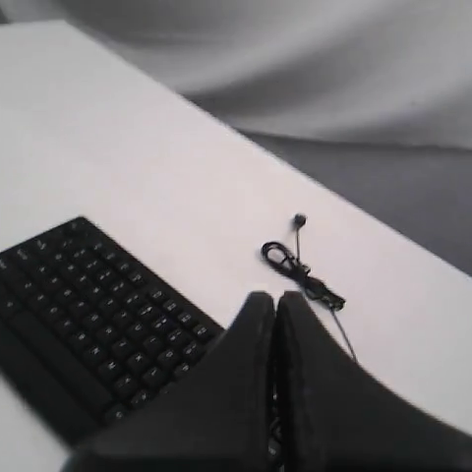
1. left or right of the jaws: the keyboard at (88, 333)
The answer is left.
2. how far do I still have to push forward to be even with the keyboard at (88, 333)
24.5 cm from the fingertips.
